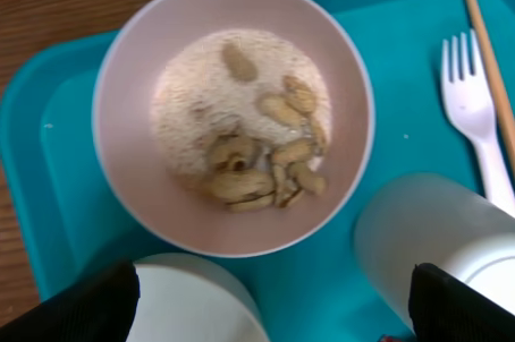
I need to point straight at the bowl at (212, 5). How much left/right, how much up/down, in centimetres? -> In the wrist camera view, aligning the jaws with the bowl at (212, 5) takes a move of 2.7 centimeters to the left and 5.7 centimeters up.
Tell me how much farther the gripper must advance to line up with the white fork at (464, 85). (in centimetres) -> Measured along the approach axis, the fingertips are short of the white fork at (464, 85) by 12.1 centimeters.
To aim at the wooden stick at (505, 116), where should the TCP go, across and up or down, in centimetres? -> The gripper is lined up with the wooden stick at (505, 116) once it moves 12.4 centimeters to the right and 0.1 centimeters up.
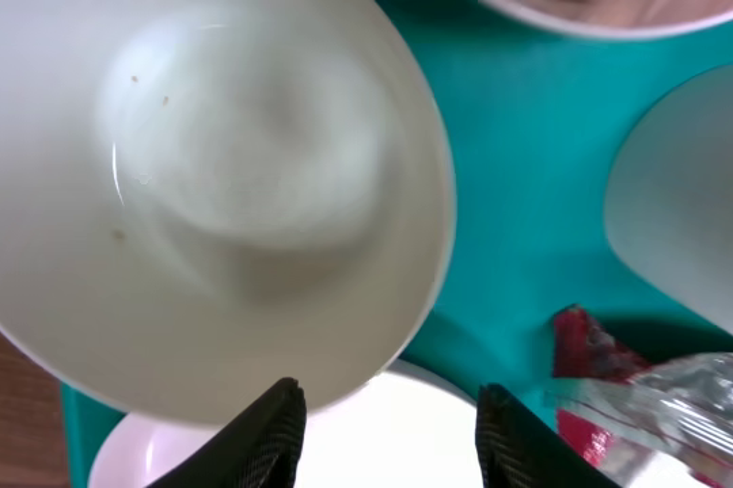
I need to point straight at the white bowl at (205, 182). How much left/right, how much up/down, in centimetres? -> In the wrist camera view, aligning the jaws with the white bowl at (205, 182) takes a move of 5.7 centimeters to the left and 3.0 centimeters up.
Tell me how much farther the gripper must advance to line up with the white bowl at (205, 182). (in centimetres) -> Measured along the approach axis, the fingertips are short of the white bowl at (205, 182) by 6.1 centimeters.
